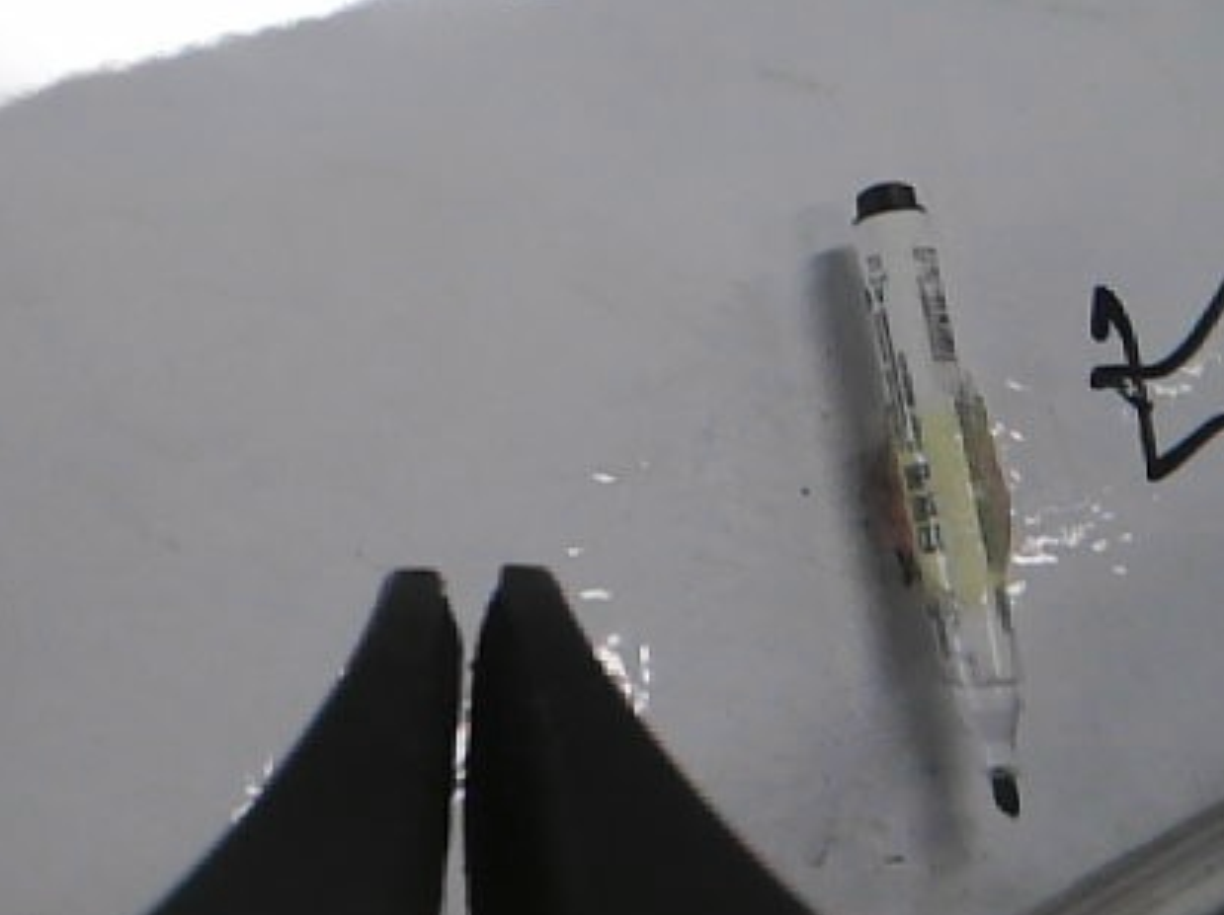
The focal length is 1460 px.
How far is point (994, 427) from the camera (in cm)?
34.3
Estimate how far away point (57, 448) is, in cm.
28.0
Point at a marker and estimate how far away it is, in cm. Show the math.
Pixel: (943, 466)
Opposite edges: (902, 185), (997, 803)
Size in pixels = √((997 - 902)² + (803 - 185)²) = 625 px
Real size ≈ 13.0 cm
Depth = focal length · real size / size in pixels = 1460 · 13.0 / 625 = 30.4 cm
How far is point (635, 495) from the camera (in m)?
0.31
